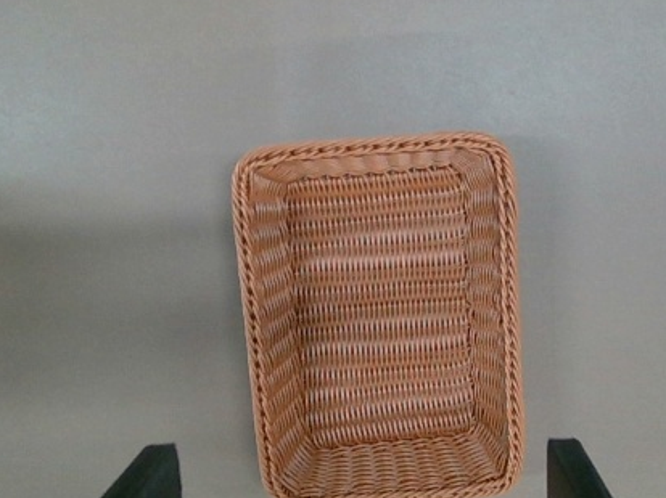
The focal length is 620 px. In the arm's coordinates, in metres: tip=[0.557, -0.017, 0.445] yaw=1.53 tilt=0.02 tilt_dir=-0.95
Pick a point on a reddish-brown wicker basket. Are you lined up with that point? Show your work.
Reddish-brown wicker basket: at (378, 243)
Going straight down, the gripper lands at: (398, 229)
Error right in the image ≈ -0.018 m
Error up in the image ≈ -0.014 m
Image right, in the arm's axes = (cos(yaw), sin(yaw)) = (cos(1.53), sin(1.53)) = (0.041, 0.999)
Image up, in the arm's axes = (-sin(yaw), cos(yaw)) = (-0.999, 0.041)
Move = error right × image right + error up × image up = -0.018 × (0.041, 0.999) + (-0.014) × (-0.999, 0.041) = (0.013, -0.019) m
Goal = tip + move = (0.557, -0.017) + (0.013, -0.019) = (0.570, -0.036) m
Distance to move = √(0.013² + (-0.019)²) = 0.023 m
Lined up (within 0.02 m)? 0.023 ≥ 0.02, so no
